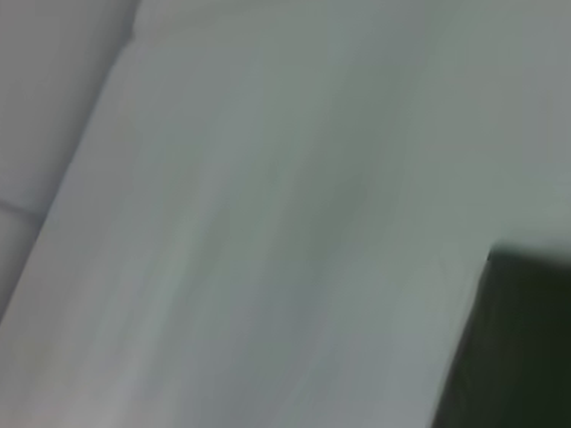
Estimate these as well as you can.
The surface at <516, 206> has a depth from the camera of 0.411 metres.
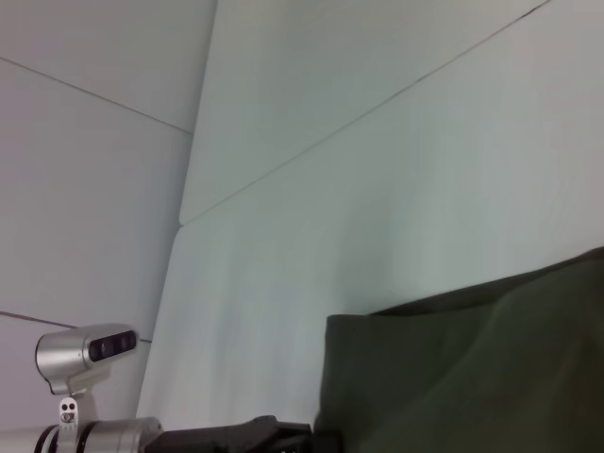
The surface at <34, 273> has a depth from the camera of 0.904 metres.
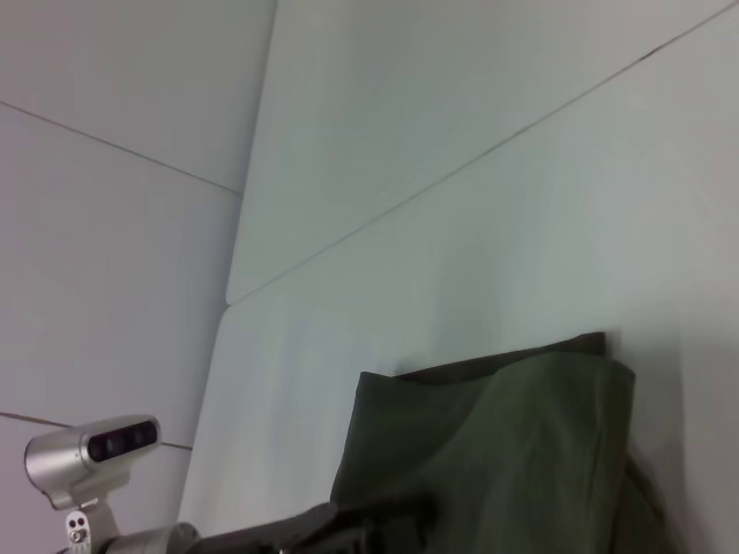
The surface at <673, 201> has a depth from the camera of 0.380 metres.
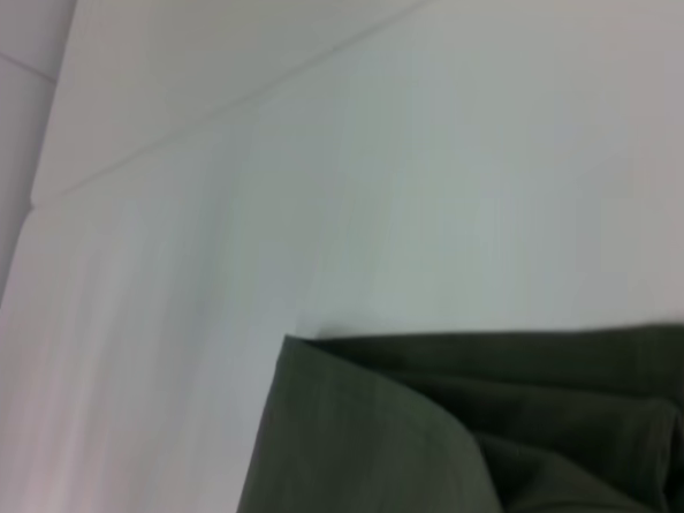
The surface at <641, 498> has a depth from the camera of 0.252 metres.
